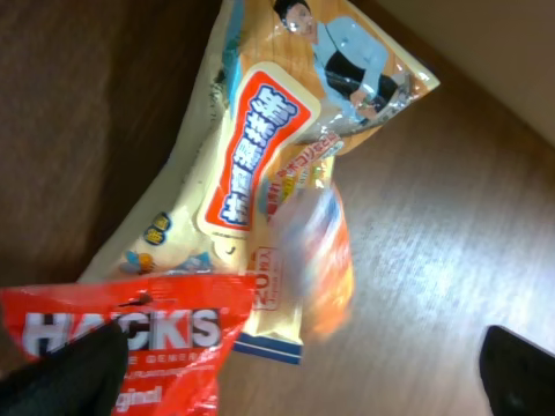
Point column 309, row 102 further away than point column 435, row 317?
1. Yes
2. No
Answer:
2
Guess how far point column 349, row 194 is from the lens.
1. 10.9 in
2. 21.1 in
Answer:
1
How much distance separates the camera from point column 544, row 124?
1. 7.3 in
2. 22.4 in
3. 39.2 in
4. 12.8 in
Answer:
4
